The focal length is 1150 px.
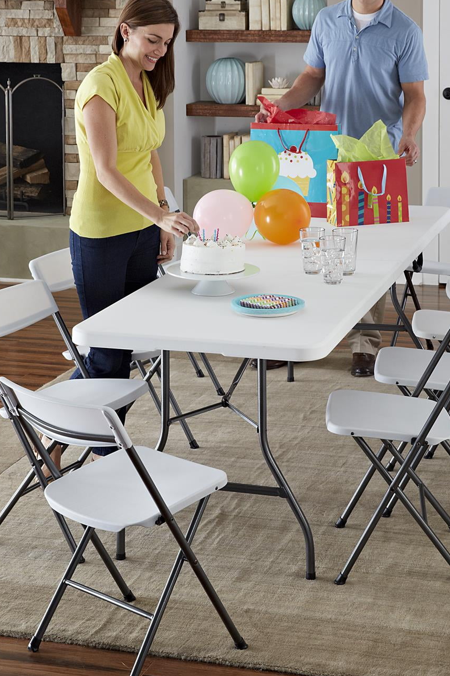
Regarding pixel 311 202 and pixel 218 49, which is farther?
pixel 218 49

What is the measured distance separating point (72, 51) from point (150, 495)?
4.79m

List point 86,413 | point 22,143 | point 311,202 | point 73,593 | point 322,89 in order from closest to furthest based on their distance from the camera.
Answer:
point 86,413
point 73,593
point 311,202
point 322,89
point 22,143

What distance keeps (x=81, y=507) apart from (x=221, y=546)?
32.4 inches

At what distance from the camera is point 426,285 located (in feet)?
22.3

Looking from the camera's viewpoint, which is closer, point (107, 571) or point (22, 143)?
point (107, 571)

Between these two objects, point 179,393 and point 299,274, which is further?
point 179,393

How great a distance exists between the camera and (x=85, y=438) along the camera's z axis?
2.81 m

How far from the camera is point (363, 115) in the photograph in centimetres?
492

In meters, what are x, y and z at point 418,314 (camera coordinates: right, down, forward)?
(0.71, -0.09, 4.19)

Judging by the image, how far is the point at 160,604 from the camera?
283cm

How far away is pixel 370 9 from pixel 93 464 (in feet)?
8.63

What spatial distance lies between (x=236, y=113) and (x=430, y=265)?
2541 mm

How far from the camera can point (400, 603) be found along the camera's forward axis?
3.12m

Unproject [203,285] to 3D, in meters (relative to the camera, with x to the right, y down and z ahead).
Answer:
(-0.06, -0.15, 3.29)

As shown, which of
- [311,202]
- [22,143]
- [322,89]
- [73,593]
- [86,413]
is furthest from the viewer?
[22,143]

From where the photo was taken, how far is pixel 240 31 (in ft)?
23.1

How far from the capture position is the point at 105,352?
3636 mm

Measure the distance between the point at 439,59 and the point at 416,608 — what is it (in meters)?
4.19

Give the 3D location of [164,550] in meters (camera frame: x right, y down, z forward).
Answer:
(-0.18, 0.63, 3.47)

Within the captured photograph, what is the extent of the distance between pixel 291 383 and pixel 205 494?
86.3 inches

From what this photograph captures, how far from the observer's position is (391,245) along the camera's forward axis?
3827 millimetres

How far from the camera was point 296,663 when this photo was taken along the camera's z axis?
287cm
